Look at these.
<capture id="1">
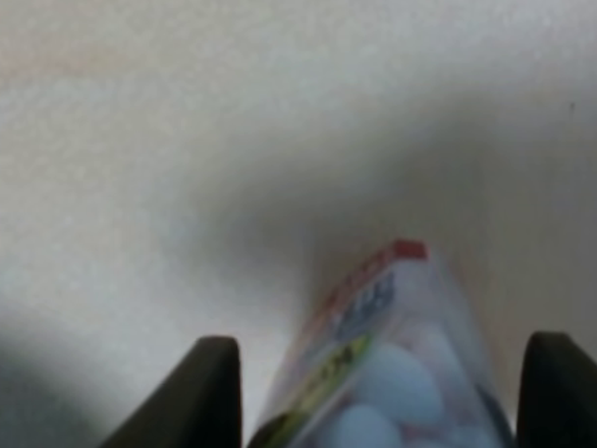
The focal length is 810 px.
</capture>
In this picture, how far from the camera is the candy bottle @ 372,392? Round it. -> around 9 cm
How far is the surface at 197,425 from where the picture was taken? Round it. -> around 10 cm
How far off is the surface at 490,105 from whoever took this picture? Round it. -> around 13 cm
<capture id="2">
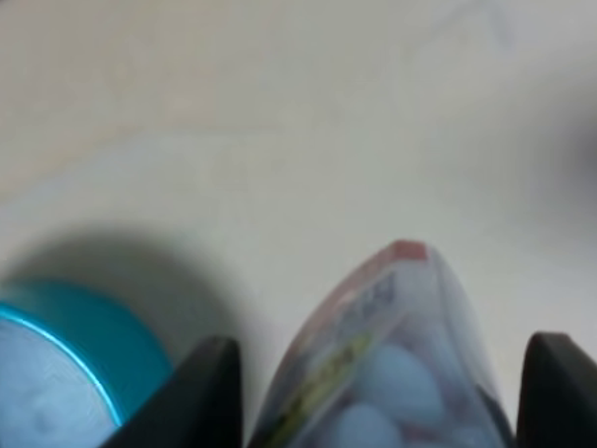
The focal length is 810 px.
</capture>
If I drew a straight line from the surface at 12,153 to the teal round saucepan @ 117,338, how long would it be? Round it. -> around 8 cm
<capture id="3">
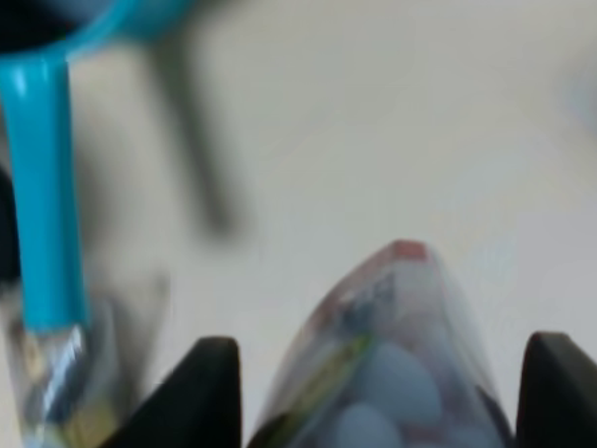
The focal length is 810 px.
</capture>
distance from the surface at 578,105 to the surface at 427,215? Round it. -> around 7 cm
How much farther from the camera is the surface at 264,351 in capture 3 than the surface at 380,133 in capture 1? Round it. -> 18 cm
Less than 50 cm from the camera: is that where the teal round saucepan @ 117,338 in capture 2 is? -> yes
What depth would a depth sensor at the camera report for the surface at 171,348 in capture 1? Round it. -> around 14 cm
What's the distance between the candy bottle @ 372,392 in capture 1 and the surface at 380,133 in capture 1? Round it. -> around 5 cm
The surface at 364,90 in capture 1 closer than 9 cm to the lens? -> no
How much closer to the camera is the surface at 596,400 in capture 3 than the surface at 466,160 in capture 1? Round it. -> 3 cm
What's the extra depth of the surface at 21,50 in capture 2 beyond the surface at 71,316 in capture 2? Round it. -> around 4 cm
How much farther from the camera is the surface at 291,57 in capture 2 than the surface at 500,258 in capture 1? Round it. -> 16 cm
